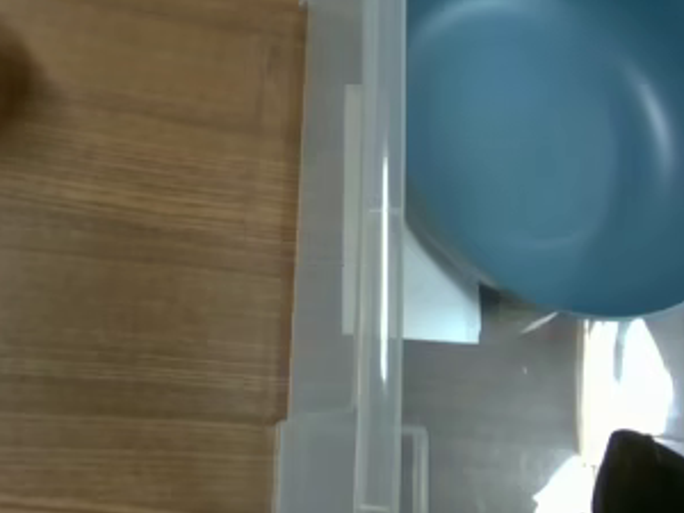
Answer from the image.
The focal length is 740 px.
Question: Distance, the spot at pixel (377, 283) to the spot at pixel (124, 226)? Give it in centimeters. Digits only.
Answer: 14.8

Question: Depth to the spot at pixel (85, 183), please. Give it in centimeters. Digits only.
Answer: 31.3

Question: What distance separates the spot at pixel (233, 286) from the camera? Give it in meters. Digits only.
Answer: 0.331

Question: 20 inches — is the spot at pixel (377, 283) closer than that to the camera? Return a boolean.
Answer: True

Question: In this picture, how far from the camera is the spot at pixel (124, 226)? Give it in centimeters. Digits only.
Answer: 31.7

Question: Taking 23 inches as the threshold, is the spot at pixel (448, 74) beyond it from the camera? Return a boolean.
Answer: False

